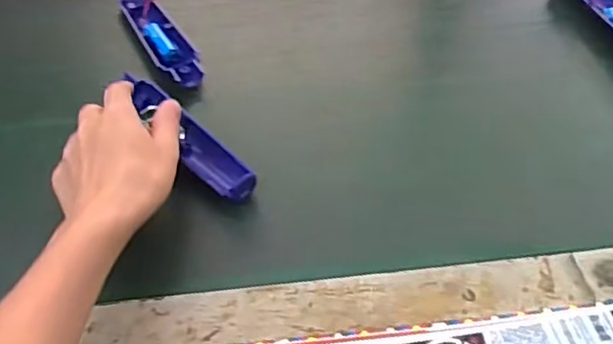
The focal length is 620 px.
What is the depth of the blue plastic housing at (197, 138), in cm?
51.2
